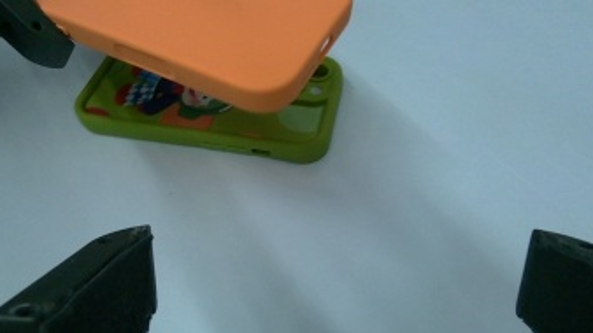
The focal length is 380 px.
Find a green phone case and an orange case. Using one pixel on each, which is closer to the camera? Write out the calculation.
Green phone case: pixel (134, 106), depth ~ 22.4 cm
Orange case: pixel (239, 48), depth ~ 13.3 cm
Comparison: 13.3 < 22.4
Closer: orange case
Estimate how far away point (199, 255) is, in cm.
18.7
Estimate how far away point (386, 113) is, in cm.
22.6
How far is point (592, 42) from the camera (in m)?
0.247
